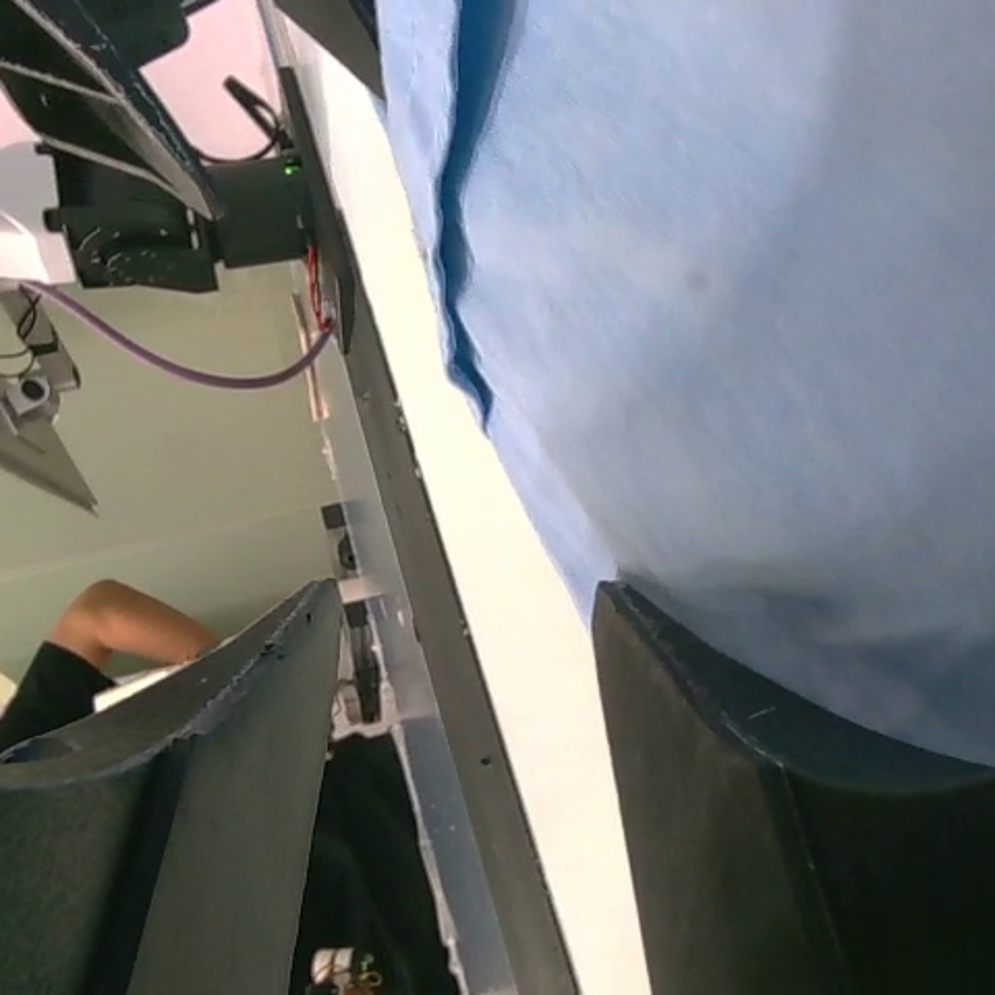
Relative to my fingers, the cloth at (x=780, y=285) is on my right.
